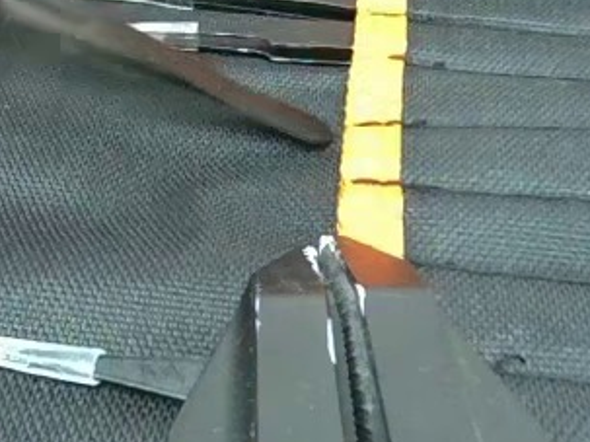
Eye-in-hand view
The depth of pixel column 82, row 80 is 13.5 centimetres.
Measured from the camera, pixel column 460, row 283 is 10.6 centimetres away.
Looking at pixel column 265, row 41 and pixel column 217, row 221, the one further back is pixel column 265, row 41.
